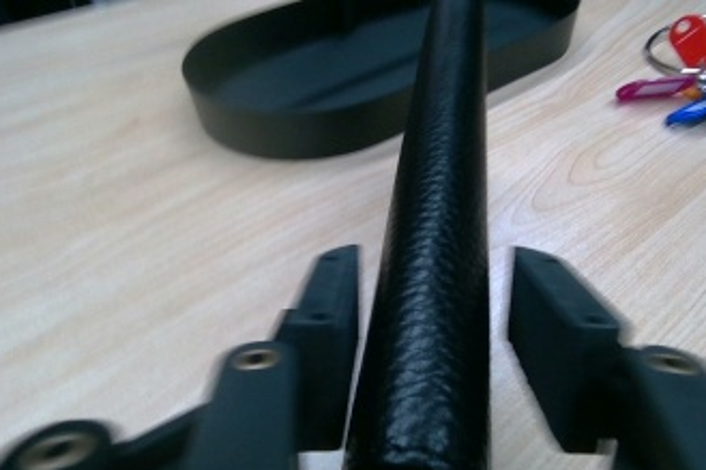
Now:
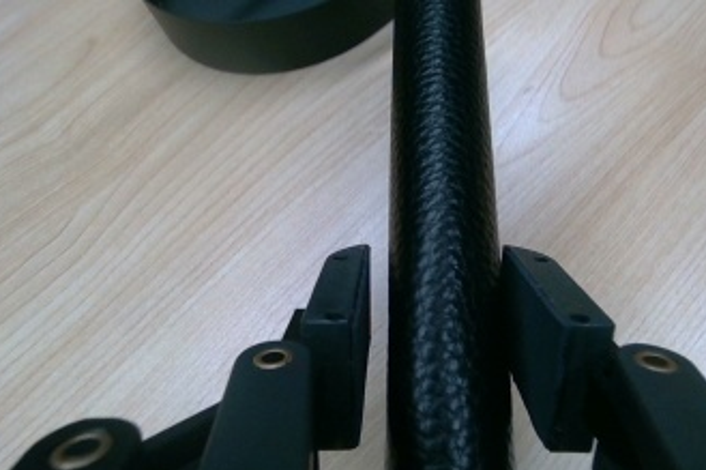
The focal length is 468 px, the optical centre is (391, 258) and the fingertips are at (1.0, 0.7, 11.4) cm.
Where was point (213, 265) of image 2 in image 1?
[188, 302]
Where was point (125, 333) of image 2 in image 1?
[78, 355]
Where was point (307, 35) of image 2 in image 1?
[323, 132]
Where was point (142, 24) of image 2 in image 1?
[183, 114]
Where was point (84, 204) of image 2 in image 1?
[81, 239]
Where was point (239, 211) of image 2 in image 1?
[224, 261]
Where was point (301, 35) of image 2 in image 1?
[317, 131]
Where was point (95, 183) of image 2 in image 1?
[97, 223]
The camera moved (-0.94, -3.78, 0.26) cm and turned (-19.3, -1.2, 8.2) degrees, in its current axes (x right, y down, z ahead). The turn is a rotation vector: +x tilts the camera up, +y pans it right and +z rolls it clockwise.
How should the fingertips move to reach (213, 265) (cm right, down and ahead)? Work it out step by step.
In image 1: (188, 302)
Lens distortion: small
Without the rotation = (188, 302) rotated by (19.3, 1.2, -8.2) degrees = (194, 171)
Parallax in y = 171 - 265 = -94 px
Pixels from centre = 171 - 258 = -87 px
Depth = (focal length * move down - pixels from centre * move ahead) / parallax = (468 * (-3.78) - (-87) * 0.26) / (-94) = (-1769.04 - (-22.62)) / (-94) = -1746.42 / (-94) = 18.6 cm
Right of the camera = (x - centre x) * depth / focal length = (213 - 391) * 18.6 / 468 = -7.1 cm
Down from the camera = (y - centre y) * depth / focal length = (265 - 258) * 18.6 / 468 = 0.3 cm
From the fingertips = (right, down, depth) - fingertips = (-7.1, 0.3, 18.6) - (1.0, 0.7, 11.4) = (-8.1, -0.4, 7.2) cm
Between the fingers? no
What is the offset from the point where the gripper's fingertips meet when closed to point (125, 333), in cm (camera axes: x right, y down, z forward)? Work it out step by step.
In image 1: (78, 355)
Lens distortion: small
Without the rotation = (78, 355) rotated by (19.3, 1.2, -8.2) degrees = (105, 237)
Parallax in y = 237 - 333 = -96 px
Pixels from centre = 237 - 258 = -21 px
Depth = (focal length * move down - pixels from centre * move ahead) / parallax = (468 * (-3.78) - (-21) * 0.26) / (-96) = (-1769.04 - (-5.46)) / (-96) = -1763.58 / (-96) = 18.4 cm
Right of the camera = (x - centre x) * depth / focal length = (125 - 391) * 18.4 / 468 = -10.5 cm
Down from the camera = (y - centre y) * depth / focal length = (333 - 258) * 18.4 / 468 = 2.9 cm
From the fingertips = (right, down, depth) - fingertips = (-10.5, 2.9, 18.4) - (1.0, 0.7, 11.4) = (-11.5, 2.2, 7.0) cm
Between the fingers? no
